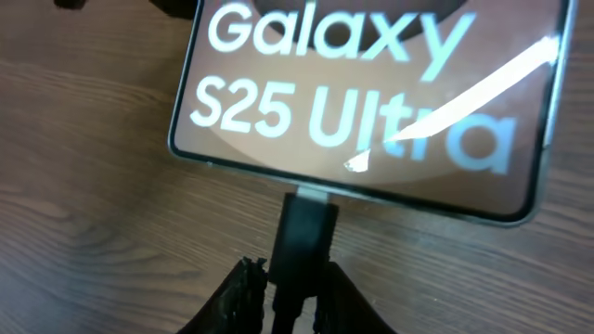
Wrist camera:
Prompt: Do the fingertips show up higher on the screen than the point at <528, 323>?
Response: Yes.

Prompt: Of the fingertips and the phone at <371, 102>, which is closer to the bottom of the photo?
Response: The fingertips are closer to the bottom edge than the phone at <371, 102>.

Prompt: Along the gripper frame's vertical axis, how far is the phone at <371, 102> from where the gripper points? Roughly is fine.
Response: Estimate: 58 millimetres up.

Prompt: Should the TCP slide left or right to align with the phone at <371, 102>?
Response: From what I can see, right.

